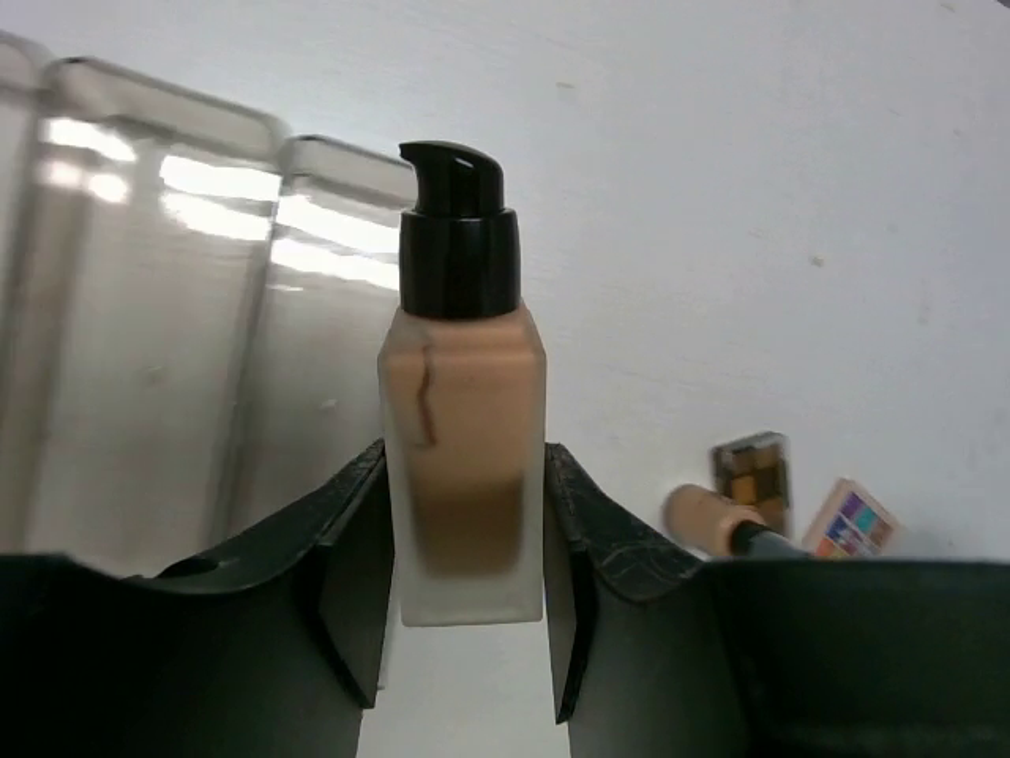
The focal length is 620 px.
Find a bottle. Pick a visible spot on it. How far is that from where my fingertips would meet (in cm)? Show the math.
Where the fingertips would meet: pixel (470, 454), depth ≈ 14.9 cm
Bottle: pixel (461, 359), depth ≈ 11.1 cm
Forward = object depth − fingertip depth = 11.1 − 14.9 = -3.8 cm
Right of the fingertips ≈ 0.0 cm
Down from the fingertips ≈ -2.1 cm
Distance = √(forward² + right² + down²) = √((-3.8)² + 0.0² + (-2.1)²) = 4.3 cm
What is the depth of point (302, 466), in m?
0.31
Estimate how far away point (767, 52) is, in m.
0.38
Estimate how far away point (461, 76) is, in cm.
31.8
